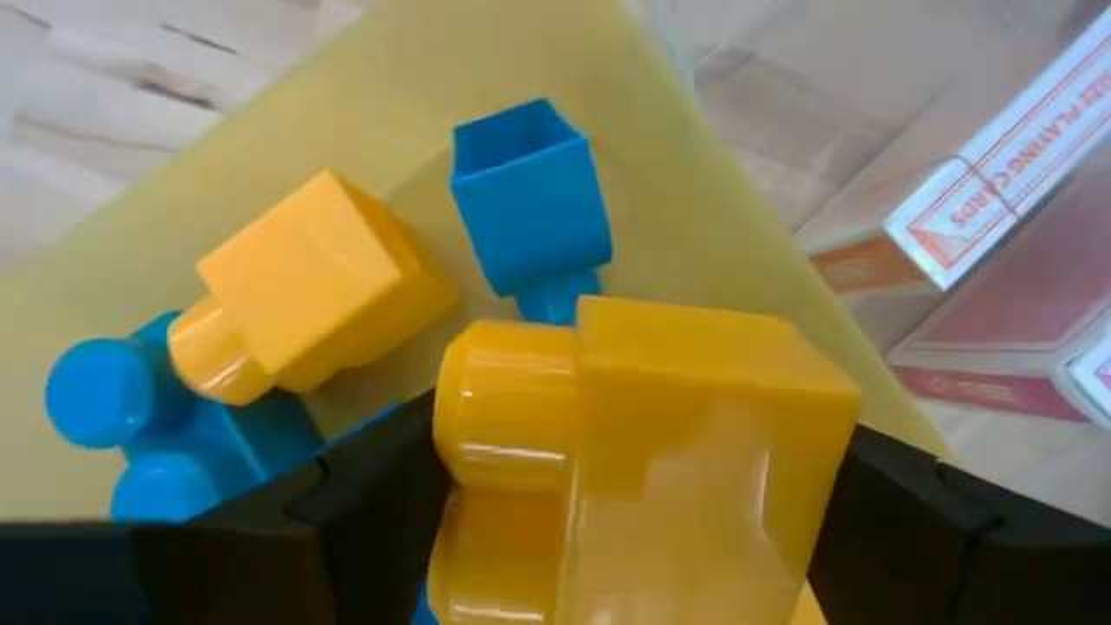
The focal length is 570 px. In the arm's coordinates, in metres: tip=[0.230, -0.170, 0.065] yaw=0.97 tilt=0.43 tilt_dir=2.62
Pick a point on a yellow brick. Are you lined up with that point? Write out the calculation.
Yellow brick: pixel (643, 453)
Where the gripper would land: (611, 412)
Gap right in the image: about 0.002 m
Gap up in the image: about -0.003 m
Image right, in the arm's axes = (cos(yaw), sin(yaw)) = (cos(0.97), sin(0.97)) = (0.565, 0.825)
Image up, in the arm's axes = (-sin(yaw), cos(yaw)) = (-0.825, 0.565)
Move = gap right * image right + gap up * image up = 0.002 * (0.565, 0.825) + (-0.003) * (-0.825, 0.565) = (0.004, 0.000) m
New position = tip + move = (0.230, -0.170) + (0.004, 0.000) = (0.234, -0.170) m
Length of the move = sqrt(0.004^2 + 0.000^2) = 0.004 m
Lined up (within 0.02 m)? 0.004 < 0.02, so yes
